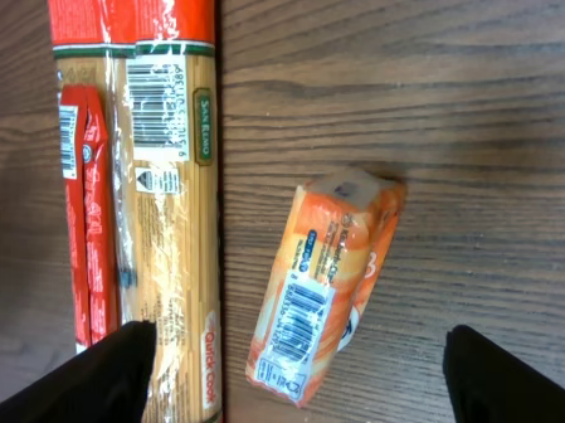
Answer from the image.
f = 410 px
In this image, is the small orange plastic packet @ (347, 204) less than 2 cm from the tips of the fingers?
no

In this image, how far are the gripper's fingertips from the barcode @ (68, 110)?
0.153 m

